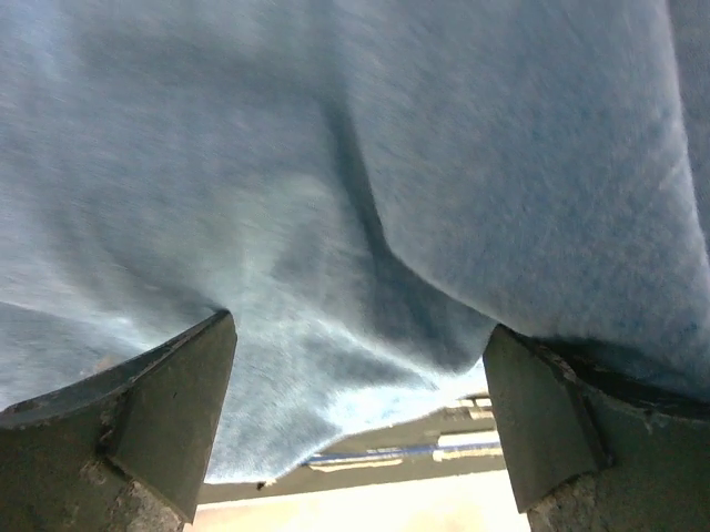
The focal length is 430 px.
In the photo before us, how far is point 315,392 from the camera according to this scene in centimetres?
18.3

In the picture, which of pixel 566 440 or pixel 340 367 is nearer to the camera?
pixel 566 440

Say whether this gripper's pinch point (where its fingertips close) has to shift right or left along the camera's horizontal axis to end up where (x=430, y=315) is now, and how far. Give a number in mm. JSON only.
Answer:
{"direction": "right", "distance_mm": 26}

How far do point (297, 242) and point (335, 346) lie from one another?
47 millimetres

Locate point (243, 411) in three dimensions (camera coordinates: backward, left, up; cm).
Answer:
(-18.6, 5.1, -6.3)

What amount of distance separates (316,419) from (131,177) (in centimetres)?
12.6

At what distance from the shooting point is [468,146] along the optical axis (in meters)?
0.110

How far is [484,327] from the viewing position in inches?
5.72

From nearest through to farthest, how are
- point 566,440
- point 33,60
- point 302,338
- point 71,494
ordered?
point 71,494 → point 566,440 → point 33,60 → point 302,338

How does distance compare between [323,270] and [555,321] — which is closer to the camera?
[555,321]

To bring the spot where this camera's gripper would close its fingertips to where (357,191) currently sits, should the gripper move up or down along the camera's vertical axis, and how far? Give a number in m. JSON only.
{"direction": "up", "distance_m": 0.042}

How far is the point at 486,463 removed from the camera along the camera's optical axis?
0.365 metres

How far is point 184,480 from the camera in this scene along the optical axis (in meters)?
0.107

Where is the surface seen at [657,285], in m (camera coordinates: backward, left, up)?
(-0.096, -0.066, -0.005)

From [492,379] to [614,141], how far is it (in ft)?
0.252

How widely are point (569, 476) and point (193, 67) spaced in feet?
0.439

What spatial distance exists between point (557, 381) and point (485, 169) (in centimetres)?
5.4

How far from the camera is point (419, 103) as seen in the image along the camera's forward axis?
0.358ft

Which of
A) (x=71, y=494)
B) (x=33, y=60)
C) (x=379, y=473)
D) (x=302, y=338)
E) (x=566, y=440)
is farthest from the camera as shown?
(x=379, y=473)

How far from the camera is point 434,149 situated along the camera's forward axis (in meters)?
0.113

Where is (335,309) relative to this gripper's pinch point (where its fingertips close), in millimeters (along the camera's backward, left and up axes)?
(-1, 7, 4)

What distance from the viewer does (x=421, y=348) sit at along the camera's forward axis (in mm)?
151

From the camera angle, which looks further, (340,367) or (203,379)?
(340,367)

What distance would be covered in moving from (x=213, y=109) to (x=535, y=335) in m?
0.110

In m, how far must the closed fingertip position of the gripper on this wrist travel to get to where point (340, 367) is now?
0.032

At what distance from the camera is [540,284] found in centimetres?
11.1

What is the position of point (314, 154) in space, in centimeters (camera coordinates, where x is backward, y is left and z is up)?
(-12.8, 1.4, 3.3)
